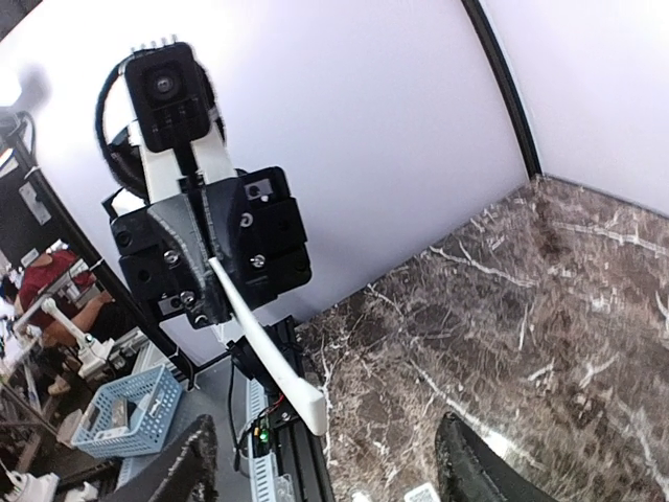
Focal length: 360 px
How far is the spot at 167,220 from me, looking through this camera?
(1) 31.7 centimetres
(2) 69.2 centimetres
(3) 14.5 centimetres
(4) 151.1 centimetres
3
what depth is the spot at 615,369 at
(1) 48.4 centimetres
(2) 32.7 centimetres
2
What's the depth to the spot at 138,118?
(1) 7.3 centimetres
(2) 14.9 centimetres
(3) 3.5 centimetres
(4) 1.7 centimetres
2
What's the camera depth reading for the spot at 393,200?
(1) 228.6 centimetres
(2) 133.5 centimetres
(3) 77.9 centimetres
3
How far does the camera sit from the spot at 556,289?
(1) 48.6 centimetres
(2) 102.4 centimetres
1
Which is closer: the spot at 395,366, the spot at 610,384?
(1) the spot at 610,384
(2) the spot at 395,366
1
